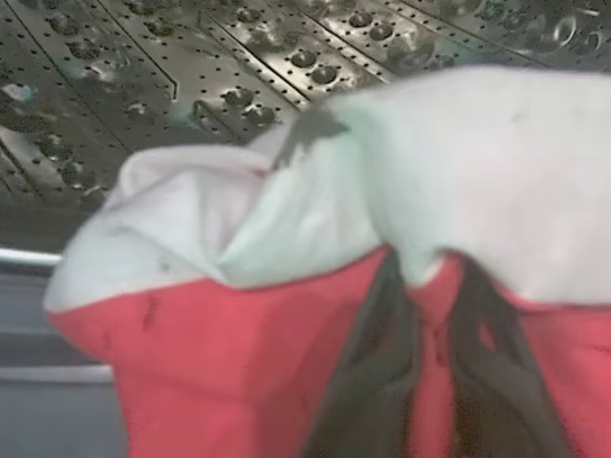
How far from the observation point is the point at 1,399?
0.164 m

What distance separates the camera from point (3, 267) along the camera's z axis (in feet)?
0.613

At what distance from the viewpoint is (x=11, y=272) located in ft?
0.615

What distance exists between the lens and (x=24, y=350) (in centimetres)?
17.3
